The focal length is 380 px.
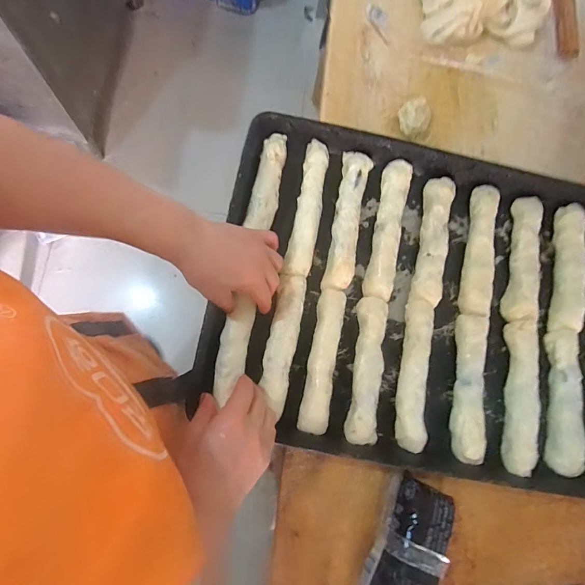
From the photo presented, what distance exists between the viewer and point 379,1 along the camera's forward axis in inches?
25.02

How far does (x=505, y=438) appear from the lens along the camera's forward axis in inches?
18.99

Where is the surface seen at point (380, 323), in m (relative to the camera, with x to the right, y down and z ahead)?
(0.111, 0.039, 0.487)

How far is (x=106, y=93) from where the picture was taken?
4.115 feet

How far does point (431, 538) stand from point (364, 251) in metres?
0.35

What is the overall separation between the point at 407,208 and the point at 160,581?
1.588 ft

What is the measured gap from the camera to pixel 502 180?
53.4cm

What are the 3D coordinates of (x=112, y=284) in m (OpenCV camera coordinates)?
(-0.595, -0.027, 1.275)

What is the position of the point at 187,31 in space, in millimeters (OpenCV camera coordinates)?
(-406, -1010, 1490)

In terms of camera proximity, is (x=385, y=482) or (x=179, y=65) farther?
(x=179, y=65)

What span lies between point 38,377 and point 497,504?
1.759ft

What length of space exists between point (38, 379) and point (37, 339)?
0.106 feet

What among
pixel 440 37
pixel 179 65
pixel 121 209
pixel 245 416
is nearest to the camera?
pixel 121 209

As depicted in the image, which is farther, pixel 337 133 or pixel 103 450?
pixel 337 133

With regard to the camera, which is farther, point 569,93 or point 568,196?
point 569,93

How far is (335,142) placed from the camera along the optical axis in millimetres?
516

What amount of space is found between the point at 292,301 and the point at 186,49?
55.54 inches

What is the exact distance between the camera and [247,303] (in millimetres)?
467

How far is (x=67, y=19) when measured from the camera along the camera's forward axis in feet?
3.41

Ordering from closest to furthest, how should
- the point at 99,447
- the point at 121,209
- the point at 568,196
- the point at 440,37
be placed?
the point at 99,447 < the point at 121,209 < the point at 568,196 < the point at 440,37

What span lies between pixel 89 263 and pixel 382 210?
1071 millimetres

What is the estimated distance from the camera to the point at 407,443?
0.47 m

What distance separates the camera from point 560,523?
1.613 feet
